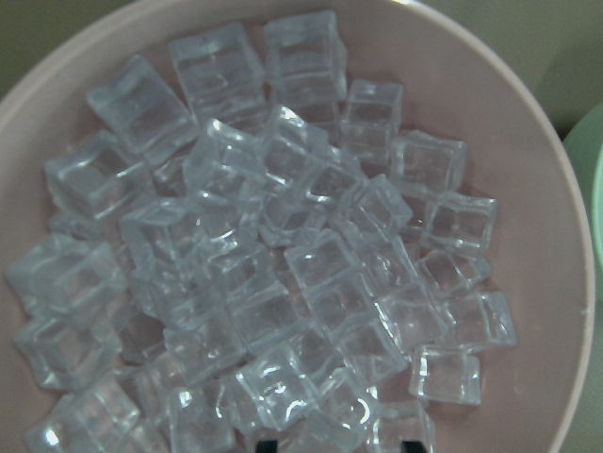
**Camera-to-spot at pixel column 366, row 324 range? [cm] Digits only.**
18.3

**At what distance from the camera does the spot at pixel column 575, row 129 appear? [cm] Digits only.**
23.6

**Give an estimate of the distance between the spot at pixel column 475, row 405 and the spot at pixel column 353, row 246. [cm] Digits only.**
8.4

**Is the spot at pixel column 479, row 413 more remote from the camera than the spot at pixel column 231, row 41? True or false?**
True

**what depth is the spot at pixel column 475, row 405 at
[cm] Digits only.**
18.3

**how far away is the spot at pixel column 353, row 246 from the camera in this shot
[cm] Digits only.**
18.1

